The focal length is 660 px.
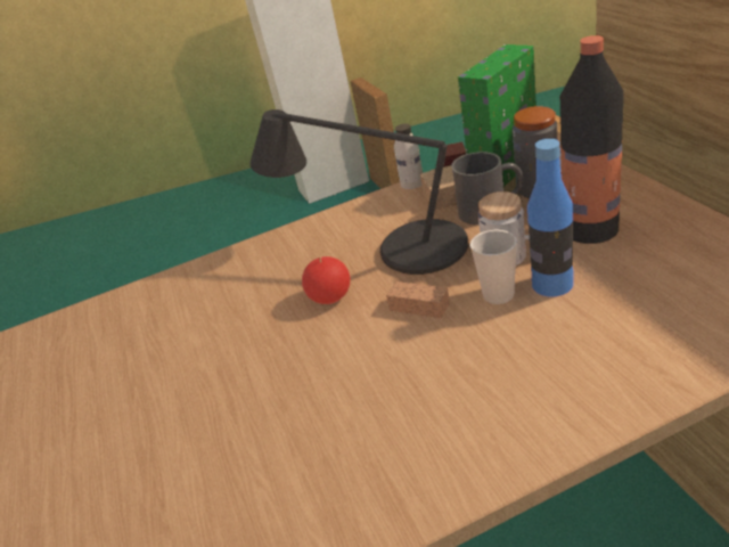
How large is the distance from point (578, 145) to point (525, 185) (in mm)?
219

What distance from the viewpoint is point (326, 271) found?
1.012m

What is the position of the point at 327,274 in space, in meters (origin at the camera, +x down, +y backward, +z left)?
(0.001, -1.011, 0.057)

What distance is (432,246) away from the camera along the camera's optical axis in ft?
3.603

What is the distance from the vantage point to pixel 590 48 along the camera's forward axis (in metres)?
0.899

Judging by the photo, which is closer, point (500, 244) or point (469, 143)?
point (500, 244)

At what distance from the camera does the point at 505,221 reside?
0.986 m

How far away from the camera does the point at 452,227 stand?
113.4cm

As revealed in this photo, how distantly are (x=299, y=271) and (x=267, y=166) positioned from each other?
18.8 cm

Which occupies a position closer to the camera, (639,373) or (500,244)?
(639,373)

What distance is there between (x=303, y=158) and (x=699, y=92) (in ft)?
2.336

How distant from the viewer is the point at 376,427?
0.827 m

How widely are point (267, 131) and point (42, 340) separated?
0.526m

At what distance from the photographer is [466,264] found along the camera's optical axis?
3.507 feet

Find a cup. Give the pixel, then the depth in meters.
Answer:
[496,266], 0.925 meters

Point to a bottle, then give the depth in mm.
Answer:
[592,144], 950 mm

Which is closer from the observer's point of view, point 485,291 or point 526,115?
point 485,291

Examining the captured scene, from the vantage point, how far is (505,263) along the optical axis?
0.925 meters

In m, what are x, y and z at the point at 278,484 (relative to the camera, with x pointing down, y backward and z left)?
(0.252, -0.785, 0.103)
